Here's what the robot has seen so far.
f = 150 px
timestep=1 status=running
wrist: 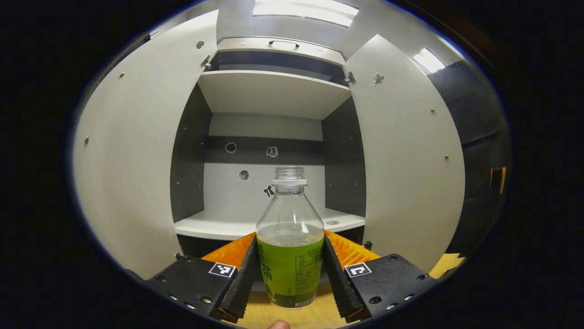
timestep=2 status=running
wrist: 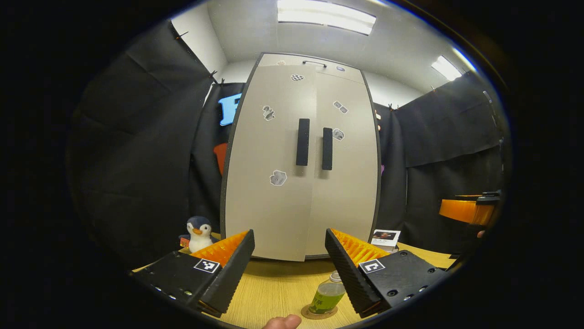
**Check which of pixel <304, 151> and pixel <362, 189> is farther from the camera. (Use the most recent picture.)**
pixel <362, 189>

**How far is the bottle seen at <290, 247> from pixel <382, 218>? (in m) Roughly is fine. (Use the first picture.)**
0.29

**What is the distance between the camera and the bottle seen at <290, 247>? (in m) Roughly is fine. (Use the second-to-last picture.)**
0.09

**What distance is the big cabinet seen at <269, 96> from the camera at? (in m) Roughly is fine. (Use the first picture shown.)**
0.43

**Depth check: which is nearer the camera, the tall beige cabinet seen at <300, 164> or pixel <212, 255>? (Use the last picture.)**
pixel <212, 255>

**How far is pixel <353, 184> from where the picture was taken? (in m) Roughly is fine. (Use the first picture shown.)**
0.41

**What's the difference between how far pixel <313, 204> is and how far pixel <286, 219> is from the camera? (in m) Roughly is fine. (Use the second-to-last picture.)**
0.48

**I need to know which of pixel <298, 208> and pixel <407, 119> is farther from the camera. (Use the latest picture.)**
pixel <407, 119>

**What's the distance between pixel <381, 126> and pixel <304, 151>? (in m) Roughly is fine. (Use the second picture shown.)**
1.14

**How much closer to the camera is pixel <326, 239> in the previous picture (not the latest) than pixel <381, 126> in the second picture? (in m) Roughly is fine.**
1.01

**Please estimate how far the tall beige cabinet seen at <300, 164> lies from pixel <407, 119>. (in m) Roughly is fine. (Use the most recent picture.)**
1.21

